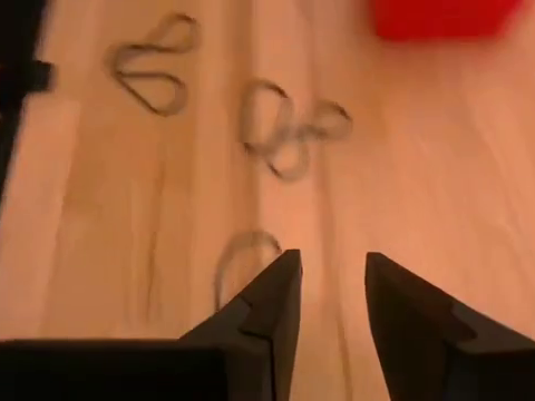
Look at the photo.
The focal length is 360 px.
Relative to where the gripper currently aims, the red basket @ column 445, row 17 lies 4 inches to the right and 4 inches up.
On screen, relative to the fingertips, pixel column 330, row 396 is lower.
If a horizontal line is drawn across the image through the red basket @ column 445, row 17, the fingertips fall below it.
